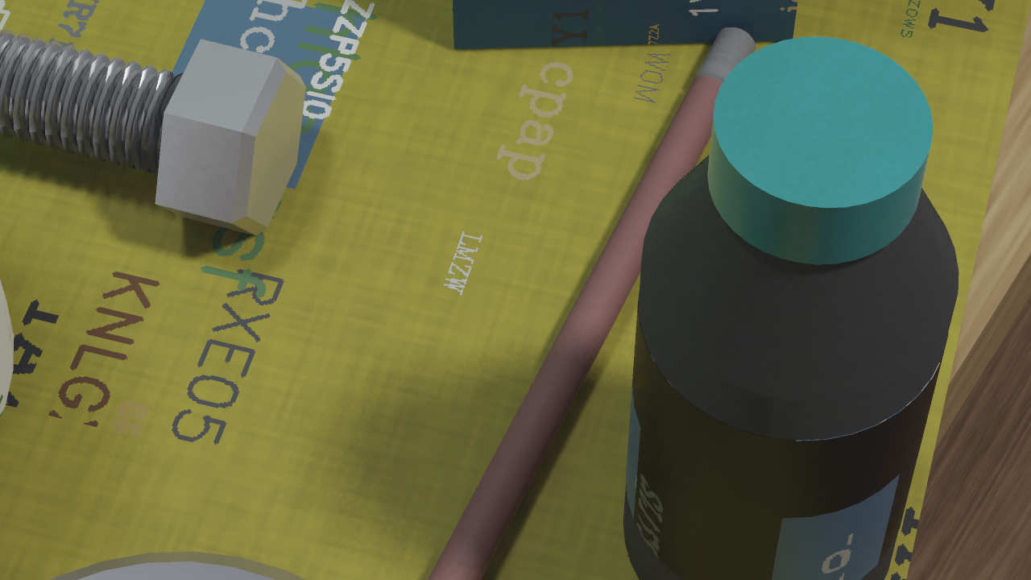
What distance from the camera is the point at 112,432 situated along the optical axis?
45.0 cm

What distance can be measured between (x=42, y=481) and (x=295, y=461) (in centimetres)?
4.4

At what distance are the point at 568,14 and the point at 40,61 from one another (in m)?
0.10

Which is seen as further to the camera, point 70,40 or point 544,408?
point 70,40

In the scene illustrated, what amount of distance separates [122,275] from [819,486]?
0.15 meters

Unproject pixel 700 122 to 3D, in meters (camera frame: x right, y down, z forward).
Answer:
(0.035, -0.032, 0.481)

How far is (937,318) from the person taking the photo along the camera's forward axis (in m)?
0.37

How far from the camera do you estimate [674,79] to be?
0.50 m

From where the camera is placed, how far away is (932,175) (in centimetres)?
48.3

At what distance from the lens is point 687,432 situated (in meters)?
0.38

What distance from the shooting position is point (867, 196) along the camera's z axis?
0.34 meters

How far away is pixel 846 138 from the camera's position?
345mm

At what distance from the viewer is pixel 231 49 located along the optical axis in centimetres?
46.0

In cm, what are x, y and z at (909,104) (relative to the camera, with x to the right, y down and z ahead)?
(5.4, -2.6, 34.9)

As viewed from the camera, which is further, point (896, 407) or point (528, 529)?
point (528, 529)

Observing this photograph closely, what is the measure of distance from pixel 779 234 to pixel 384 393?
127 mm

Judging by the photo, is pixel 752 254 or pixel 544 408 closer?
pixel 752 254
